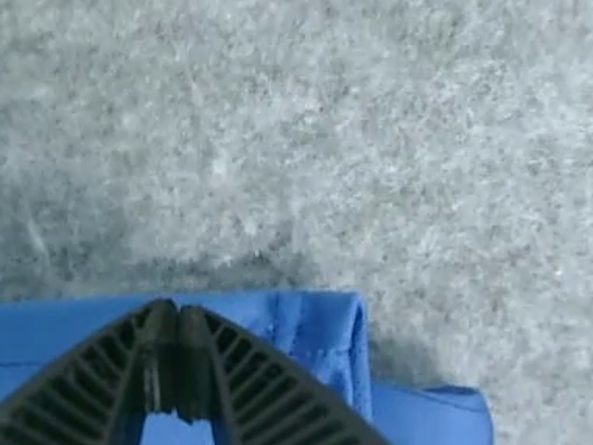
Operator: Roughly how far is the spot at (179, 156) from the spot at (21, 167) in the actual scene?
a. 1.8cm b. 0.9cm c. 3.8cm d. 0.4cm
Robot: c
Operator: Depth to the spot at (153, 101), please.
a. 30.2cm b. 16.3cm
Robot: b
Operator: Looking at this photo, what's the depth of the spot at (464, 301)?
a. 16.7cm b. 57.5cm c. 31.0cm d. 9.0cm
Robot: a
Operator: I'd like to know which is nearer the camera: the spot at (200, 319) or the spot at (179, 156).
a. the spot at (200, 319) b. the spot at (179, 156)
Robot: a
Operator: Say the depth of the spot at (21, 167).
a. 28.7cm b. 16.2cm c. 51.0cm d. 90.4cm
Robot: b
